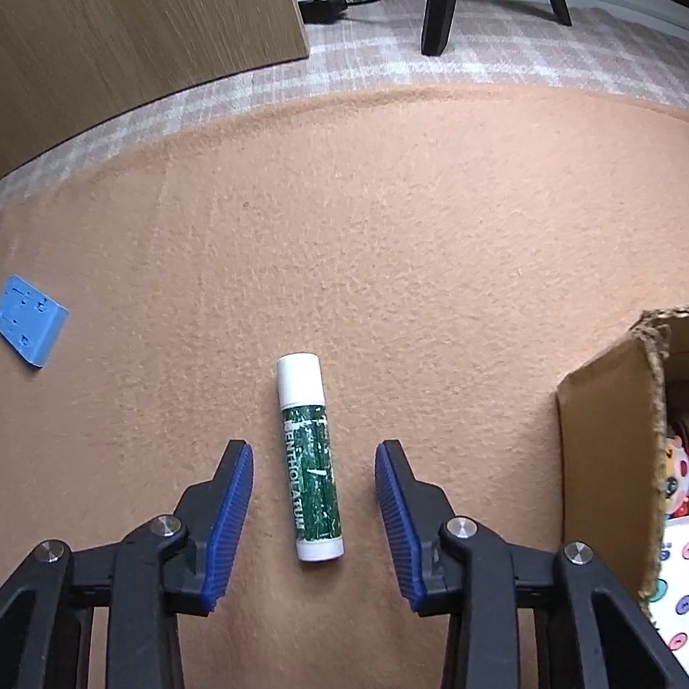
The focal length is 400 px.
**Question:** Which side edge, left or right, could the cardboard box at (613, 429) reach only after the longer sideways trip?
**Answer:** left

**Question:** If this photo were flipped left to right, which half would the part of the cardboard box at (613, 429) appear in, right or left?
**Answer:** left

